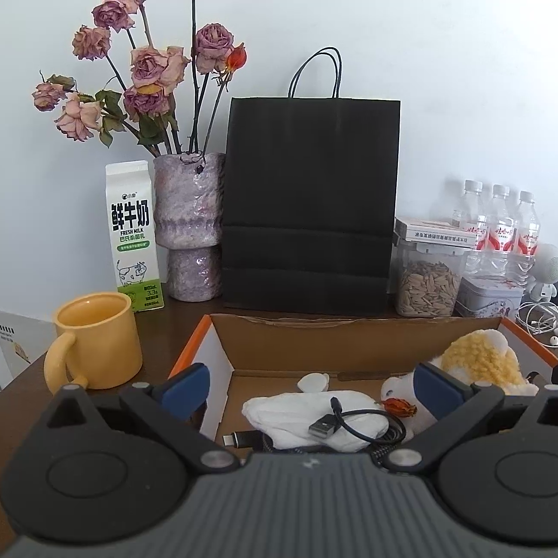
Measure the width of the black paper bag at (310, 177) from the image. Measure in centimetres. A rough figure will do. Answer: 25 centimetres
